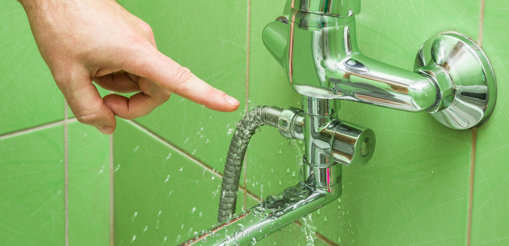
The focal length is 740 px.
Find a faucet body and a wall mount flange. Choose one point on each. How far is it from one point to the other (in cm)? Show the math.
Faucet body: at (343, 65), depth ≈ 47.4 cm
Wall mount flange: at (462, 78), depth ≈ 48.5 cm
Difference across the image ≈ 8.0 cm
Depth difference = 48.5 - 47.4 = 1.1 cm
Straight-line distance = √(difference across the image² + depth difference²) = √(8.0² + 1.1²) = 8.1 cm
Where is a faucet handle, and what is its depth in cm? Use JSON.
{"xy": [351, 143], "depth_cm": 50.3}
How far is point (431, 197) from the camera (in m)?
0.535
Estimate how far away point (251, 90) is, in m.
0.698
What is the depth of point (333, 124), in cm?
51.9
